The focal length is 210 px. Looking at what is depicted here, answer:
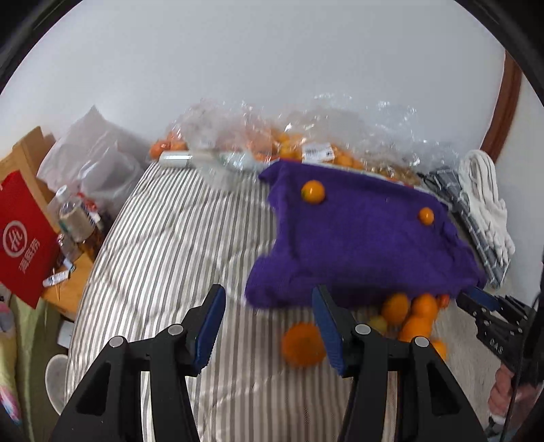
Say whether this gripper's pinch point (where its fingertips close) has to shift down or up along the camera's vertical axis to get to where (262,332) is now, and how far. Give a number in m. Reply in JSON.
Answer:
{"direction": "down", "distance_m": 0.057}

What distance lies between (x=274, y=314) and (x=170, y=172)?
0.967 feet

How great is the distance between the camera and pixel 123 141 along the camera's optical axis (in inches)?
15.40

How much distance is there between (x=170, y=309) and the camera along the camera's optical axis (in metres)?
0.185

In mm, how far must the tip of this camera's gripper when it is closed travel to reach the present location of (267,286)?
50

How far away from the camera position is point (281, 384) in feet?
0.495

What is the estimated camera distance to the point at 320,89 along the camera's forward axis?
34.5 cm

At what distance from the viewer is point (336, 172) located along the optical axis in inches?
12.45

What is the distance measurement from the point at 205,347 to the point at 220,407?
0.117 m

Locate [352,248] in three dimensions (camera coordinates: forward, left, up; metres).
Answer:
(0.255, -0.108, -0.016)

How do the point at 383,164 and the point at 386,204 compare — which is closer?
the point at 386,204

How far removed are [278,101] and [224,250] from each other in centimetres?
32.7

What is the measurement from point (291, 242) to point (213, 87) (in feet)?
1.189

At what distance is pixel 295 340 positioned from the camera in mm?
154

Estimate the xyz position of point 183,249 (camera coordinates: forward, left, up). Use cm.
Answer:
(23.3, 10.1, -1.6)

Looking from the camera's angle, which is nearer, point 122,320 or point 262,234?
point 122,320

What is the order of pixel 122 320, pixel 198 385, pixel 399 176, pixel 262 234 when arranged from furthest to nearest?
pixel 399 176 → pixel 262 234 → pixel 122 320 → pixel 198 385

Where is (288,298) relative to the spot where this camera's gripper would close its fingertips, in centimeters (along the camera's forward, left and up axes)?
(5.5, -1.8, -2.3)

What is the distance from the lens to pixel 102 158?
0.297 m

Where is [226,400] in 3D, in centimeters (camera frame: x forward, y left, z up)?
(13.6, 3.6, -14.1)

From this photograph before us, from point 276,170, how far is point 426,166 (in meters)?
0.385

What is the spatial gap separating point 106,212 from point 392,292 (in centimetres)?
52.8

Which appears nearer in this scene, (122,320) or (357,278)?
(122,320)

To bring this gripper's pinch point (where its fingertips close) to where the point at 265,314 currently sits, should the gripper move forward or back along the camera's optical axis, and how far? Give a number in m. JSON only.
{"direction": "forward", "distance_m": 0.065}

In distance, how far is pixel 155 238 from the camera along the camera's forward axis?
9.38 inches

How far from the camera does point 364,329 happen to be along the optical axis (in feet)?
0.240

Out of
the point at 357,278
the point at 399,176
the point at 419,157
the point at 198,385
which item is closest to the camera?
the point at 198,385
